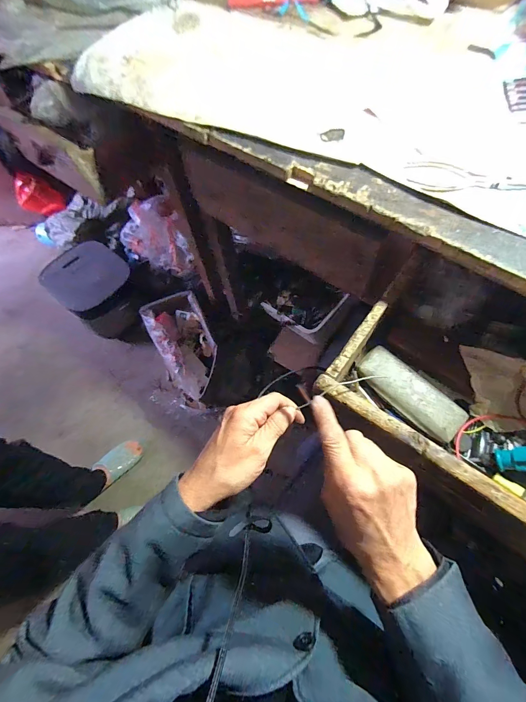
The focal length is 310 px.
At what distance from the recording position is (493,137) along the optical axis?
1.269ft

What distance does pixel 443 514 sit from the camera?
623 mm

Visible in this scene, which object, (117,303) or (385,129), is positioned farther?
(117,303)

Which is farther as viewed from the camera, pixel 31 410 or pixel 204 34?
pixel 31 410

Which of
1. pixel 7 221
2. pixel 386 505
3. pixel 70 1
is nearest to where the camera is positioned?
pixel 386 505

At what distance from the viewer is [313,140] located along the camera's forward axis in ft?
1.390

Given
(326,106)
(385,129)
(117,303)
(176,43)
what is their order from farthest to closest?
(117,303)
(176,43)
(326,106)
(385,129)

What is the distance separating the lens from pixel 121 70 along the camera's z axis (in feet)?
1.760

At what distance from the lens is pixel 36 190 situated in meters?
1.406

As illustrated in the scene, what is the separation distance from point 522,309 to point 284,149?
380mm

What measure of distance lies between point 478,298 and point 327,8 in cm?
56.4

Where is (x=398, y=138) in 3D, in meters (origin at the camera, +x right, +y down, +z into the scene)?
(0.174, -0.270, 0.401)

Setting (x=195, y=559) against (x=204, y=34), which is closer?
(x=195, y=559)

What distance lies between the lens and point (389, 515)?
261mm

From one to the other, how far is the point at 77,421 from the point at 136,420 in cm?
22.6

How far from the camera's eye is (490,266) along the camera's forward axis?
32.1cm

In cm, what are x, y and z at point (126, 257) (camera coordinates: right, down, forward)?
(-54.2, -36.8, 128.4)

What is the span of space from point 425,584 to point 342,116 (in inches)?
21.92

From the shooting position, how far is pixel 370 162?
0.391m

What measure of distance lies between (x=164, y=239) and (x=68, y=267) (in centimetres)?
35.6

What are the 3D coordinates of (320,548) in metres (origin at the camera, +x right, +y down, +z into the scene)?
(0.086, 0.296, 0.459)

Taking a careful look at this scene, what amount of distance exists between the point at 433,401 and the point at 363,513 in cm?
22.0

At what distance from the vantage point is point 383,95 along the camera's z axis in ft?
1.455
